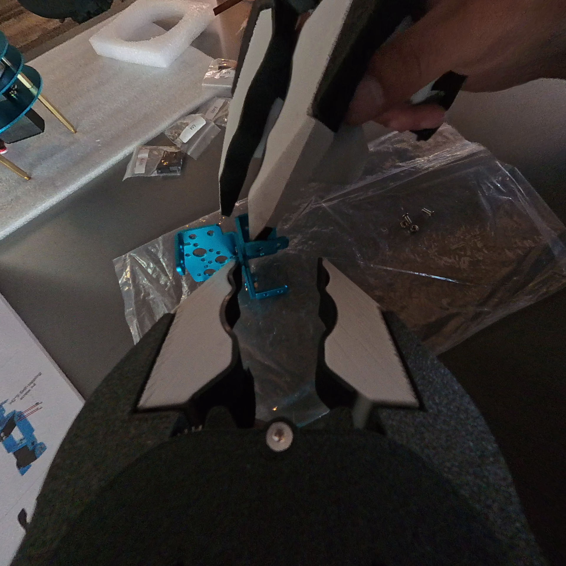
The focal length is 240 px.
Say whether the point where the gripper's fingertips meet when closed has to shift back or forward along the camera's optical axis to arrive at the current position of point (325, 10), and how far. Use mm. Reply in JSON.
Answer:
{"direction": "back", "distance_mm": 67}

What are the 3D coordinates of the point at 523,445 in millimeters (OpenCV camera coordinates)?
(128, 86, 126)

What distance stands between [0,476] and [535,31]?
14.70 inches

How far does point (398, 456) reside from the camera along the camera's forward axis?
49mm

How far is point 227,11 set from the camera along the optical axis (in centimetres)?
33.0

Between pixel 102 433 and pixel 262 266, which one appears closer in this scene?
pixel 102 433

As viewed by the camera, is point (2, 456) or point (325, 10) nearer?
point (325, 10)

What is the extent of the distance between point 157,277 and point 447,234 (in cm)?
22.4

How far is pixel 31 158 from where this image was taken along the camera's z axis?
0.256 meters

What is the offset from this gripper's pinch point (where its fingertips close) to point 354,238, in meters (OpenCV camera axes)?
(0.055, -0.020, 0.029)

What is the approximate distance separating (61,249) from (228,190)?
0.177 m

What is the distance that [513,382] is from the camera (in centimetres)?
13.7

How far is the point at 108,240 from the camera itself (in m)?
0.209

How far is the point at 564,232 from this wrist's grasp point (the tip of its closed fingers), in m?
0.197

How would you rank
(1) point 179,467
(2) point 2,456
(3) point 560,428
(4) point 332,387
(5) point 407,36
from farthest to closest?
(2) point 2,456
(3) point 560,428
(5) point 407,36
(4) point 332,387
(1) point 179,467

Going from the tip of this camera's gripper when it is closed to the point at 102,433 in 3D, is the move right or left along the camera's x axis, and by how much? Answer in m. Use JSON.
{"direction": "left", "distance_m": 0.042}

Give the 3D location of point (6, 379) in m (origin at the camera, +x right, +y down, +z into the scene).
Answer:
(-0.201, 0.070, 0.173)

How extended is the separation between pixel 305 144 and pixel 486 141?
0.204m

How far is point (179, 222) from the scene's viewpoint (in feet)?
0.682

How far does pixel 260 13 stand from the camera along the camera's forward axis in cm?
12.1

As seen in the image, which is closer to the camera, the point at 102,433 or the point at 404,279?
the point at 102,433

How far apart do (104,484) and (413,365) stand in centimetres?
8.0

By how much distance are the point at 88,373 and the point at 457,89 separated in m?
0.304

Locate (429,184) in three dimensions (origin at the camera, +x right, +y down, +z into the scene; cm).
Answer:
(11.8, -7.9, 19.1)

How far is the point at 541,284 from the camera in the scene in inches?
6.07

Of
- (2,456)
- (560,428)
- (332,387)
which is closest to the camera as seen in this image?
(332,387)

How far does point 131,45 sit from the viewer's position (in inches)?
11.14
